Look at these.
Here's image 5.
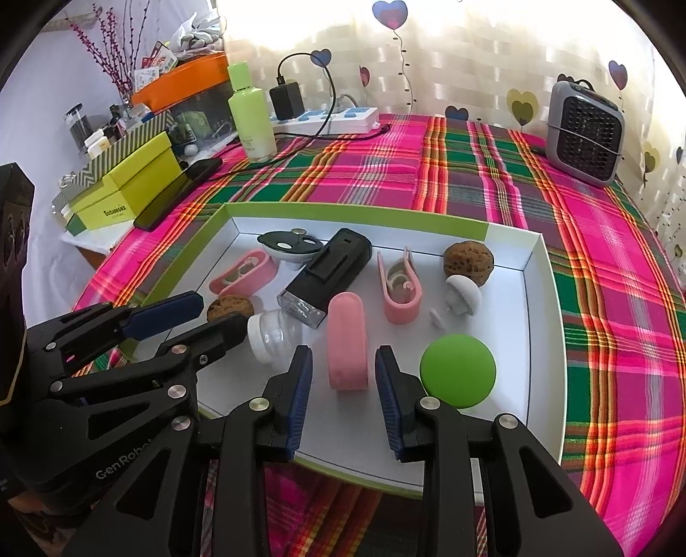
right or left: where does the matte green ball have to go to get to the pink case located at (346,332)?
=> left
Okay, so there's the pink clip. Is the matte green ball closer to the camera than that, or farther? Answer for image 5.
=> closer
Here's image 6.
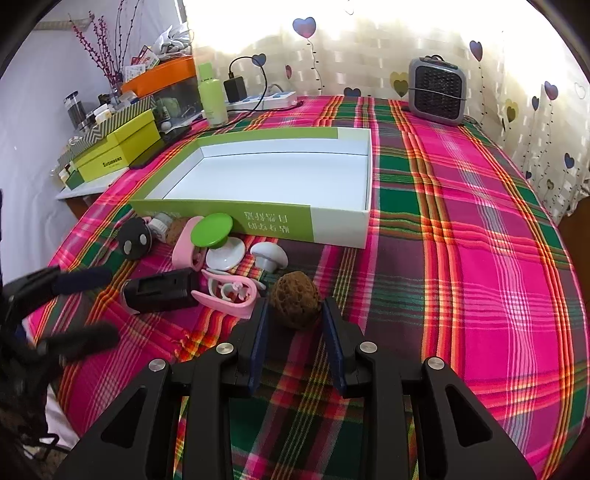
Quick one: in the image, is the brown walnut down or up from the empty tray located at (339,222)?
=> down
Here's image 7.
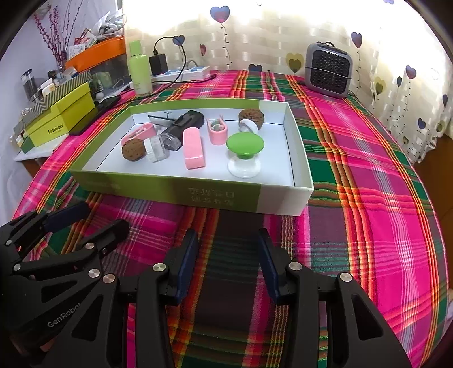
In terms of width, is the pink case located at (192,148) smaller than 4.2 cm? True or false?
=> True.
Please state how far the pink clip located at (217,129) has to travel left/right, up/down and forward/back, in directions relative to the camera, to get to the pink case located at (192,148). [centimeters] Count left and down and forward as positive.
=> [+2.2, +3.3, -4.1]
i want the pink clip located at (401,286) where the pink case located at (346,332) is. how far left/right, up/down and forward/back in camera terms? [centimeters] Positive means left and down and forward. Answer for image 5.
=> [+3.1, +2.1, -2.3]
